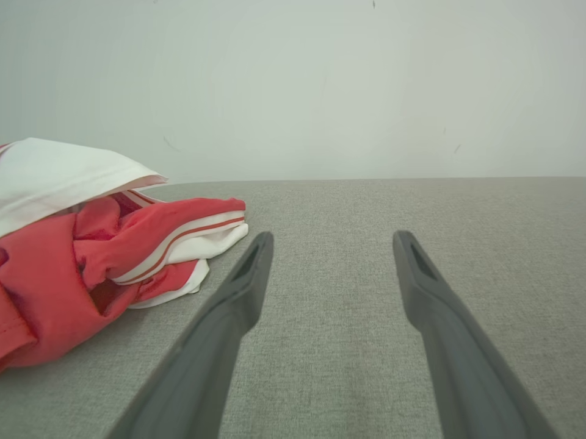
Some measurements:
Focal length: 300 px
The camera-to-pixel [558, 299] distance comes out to 0.204 m.
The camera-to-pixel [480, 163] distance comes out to 0.585 m.
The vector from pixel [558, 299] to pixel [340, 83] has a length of 0.486 m.
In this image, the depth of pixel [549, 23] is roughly 0.460 m.
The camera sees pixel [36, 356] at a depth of 0.196 m.
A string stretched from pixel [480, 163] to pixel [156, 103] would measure 0.666 m.
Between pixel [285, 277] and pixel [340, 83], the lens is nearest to pixel [285, 277].
